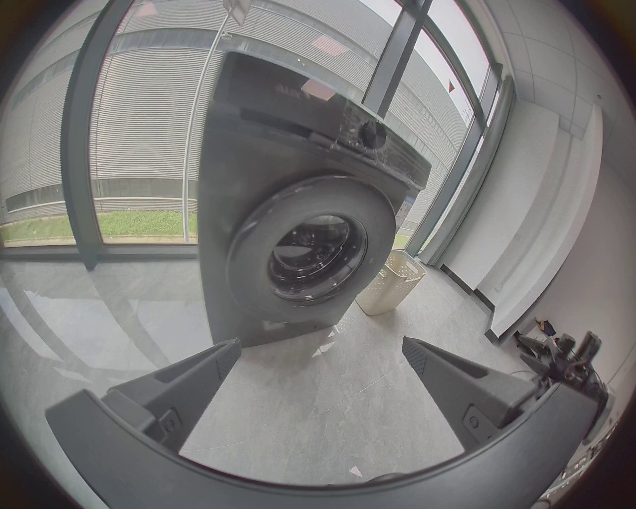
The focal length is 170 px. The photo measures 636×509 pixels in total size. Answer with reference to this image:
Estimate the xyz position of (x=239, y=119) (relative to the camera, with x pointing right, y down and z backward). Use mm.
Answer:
(-111, -193, -194)

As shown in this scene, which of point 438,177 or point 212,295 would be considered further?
point 438,177

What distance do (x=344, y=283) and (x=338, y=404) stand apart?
0.488 metres

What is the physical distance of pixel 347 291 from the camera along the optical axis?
62.6cm

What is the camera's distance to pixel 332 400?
54.3 centimetres

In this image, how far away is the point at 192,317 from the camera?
616 mm

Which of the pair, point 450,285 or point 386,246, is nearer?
point 386,246

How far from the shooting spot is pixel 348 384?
0.617m

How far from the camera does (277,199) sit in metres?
0.288

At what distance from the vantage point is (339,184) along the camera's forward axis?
328 millimetres

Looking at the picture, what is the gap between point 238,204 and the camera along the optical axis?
0.280 meters

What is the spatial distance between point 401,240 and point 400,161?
1753 mm

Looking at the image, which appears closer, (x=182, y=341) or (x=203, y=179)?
(x=203, y=179)

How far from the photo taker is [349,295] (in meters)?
0.651

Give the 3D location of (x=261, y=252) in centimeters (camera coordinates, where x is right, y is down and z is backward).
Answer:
(-11.1, -0.3, -33.2)

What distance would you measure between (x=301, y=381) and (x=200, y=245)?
611 millimetres

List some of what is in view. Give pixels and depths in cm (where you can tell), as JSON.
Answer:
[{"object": "white wall", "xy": [563, 218]}, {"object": "basket", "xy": [391, 281], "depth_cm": 84.1}]

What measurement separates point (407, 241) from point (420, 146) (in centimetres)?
119.5
